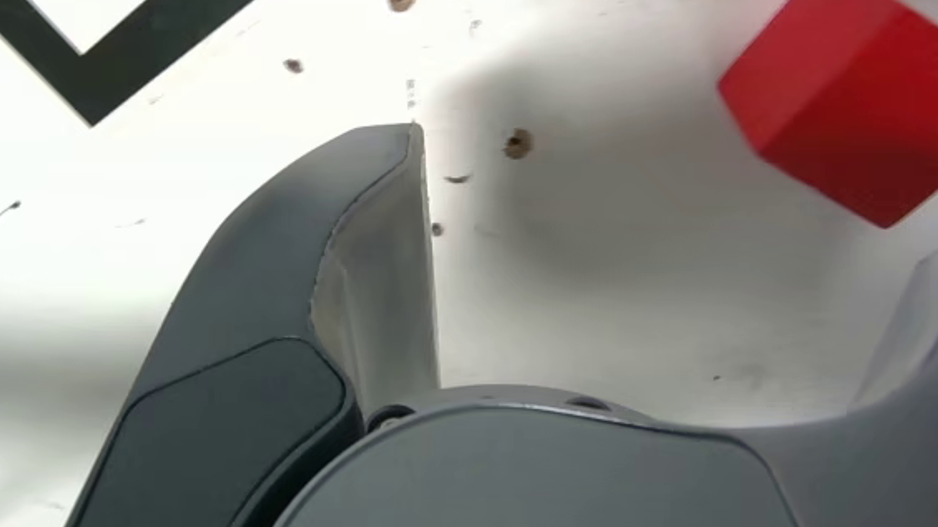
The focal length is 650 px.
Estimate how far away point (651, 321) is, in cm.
22.7
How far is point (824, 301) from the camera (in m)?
0.213
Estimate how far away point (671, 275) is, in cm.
21.5
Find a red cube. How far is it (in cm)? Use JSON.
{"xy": [855, 92], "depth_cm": 13.5}
